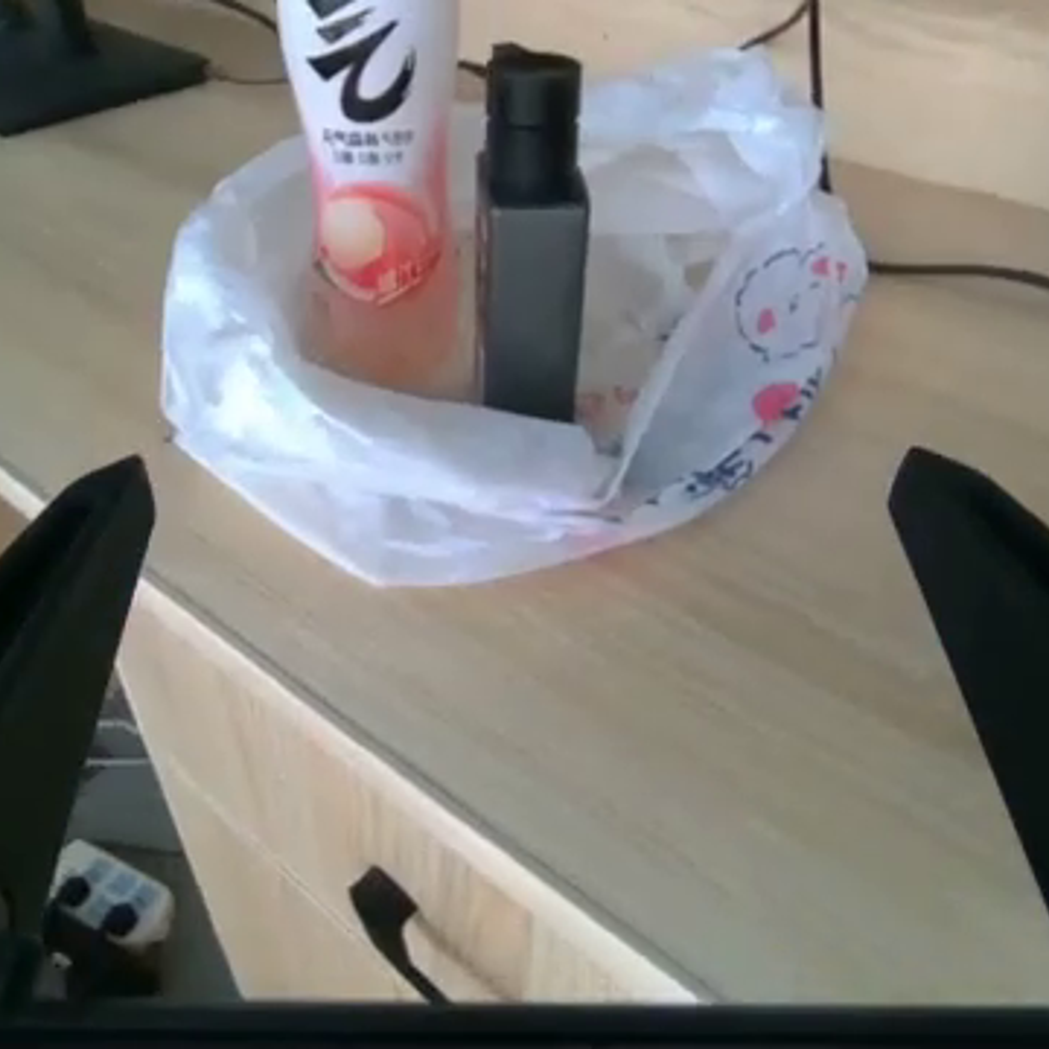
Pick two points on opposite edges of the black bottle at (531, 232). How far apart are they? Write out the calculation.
Real size ≈ 3.5 cm
Edge pixels: (480, 231), (588, 234)
Size in the image = √((588 − 480)² + (234 − 231)²) = 108 px
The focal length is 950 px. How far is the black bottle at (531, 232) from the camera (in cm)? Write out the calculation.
Depth = focal length × real size / size in the image = 950 × 3.5 / 108 = 30.8 cm
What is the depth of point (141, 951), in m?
1.185
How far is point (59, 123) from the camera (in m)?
0.678
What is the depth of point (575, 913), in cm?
25.5
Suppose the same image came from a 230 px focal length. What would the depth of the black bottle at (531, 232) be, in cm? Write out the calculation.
Depth = focal length × real size / size in the image = 230 × 3.5 / 108 = 7.5 cm
